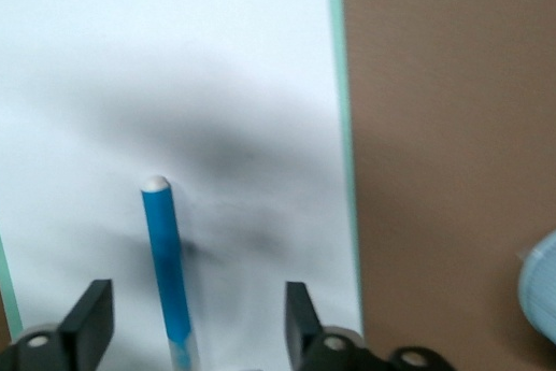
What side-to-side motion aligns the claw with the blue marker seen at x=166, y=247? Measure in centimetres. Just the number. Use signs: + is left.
2.5
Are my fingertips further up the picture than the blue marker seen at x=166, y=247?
no
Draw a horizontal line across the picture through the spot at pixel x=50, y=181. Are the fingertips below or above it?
below
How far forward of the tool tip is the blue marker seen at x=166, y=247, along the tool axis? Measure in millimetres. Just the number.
75
